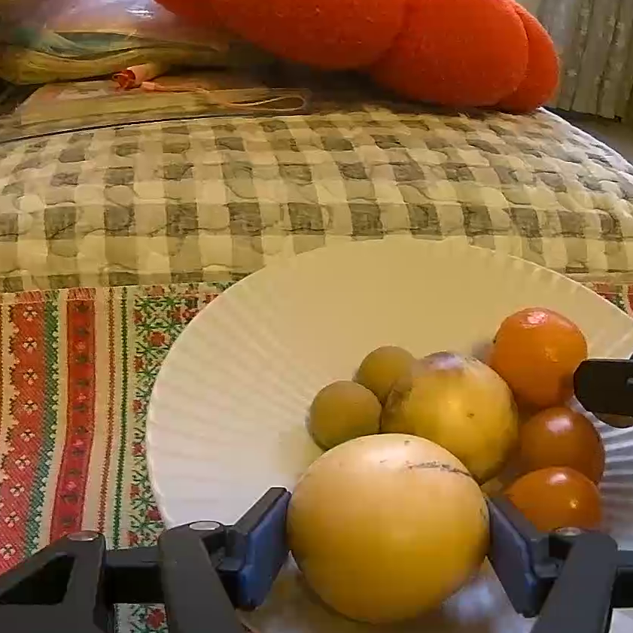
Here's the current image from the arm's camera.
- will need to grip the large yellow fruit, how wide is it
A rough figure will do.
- Maybe 5cm.
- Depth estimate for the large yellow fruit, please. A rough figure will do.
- 12cm or so.
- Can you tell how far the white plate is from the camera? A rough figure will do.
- 20cm.
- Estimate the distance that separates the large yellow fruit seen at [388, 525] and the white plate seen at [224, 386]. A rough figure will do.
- It's about 11cm.
